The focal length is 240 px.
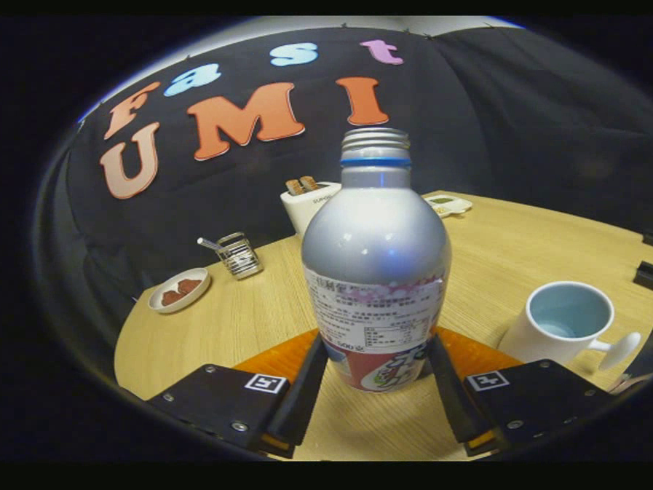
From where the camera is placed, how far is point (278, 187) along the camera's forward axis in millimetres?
612

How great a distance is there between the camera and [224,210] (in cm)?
61.6

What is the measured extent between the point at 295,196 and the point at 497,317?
39.2 cm

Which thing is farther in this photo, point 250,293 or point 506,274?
point 250,293

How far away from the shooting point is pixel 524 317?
115 millimetres

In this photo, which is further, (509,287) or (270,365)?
(509,287)

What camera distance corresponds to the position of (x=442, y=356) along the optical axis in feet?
0.285

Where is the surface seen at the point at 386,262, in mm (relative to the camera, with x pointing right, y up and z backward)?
(19, -6, -75)

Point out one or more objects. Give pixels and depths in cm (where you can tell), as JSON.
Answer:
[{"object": "white box", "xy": [308, 204], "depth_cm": 41.1}, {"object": "small white dish", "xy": [180, 289], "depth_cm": 51.6}, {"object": "table", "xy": [537, 245], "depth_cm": 25.4}, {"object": "bottle", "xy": [374, 269], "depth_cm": 7.5}, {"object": "white cup", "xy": [564, 326]}, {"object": "little wire basket", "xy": [238, 254]}]

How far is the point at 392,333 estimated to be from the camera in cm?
8.6

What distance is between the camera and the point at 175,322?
0.406 meters

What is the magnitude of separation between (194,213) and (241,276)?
0.304 metres

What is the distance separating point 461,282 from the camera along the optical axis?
254 mm

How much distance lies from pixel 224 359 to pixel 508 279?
38.6 cm

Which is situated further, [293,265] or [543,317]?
[293,265]

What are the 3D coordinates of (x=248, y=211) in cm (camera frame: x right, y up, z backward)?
(-21.6, 10.4, -62.7)

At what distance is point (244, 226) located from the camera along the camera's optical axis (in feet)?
2.094

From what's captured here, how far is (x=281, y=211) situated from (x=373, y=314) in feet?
1.930
